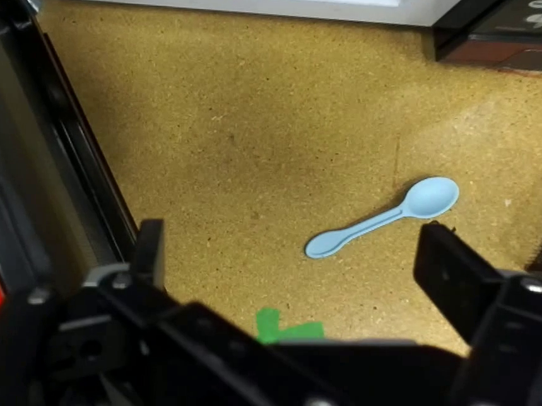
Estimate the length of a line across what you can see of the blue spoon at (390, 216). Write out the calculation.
Real size ≈ 14.3 cm
Opposite edges: (310, 257), (456, 184)
Size in pixels = √((456 − 310)² + (257 − 184)²) = 163 px
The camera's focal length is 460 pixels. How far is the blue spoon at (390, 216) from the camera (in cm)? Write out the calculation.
Distance from the camera = focal length × real size / size in pixels = 460 × 14.3 / 163 = 40.4 cm
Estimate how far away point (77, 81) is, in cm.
41.8
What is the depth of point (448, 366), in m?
0.089
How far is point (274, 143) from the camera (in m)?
0.415
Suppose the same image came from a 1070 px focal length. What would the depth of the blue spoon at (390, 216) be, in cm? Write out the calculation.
Distance from the camera = focal length × real size / size in pixels = 1070 × 14.3 / 163 = 93.9 cm
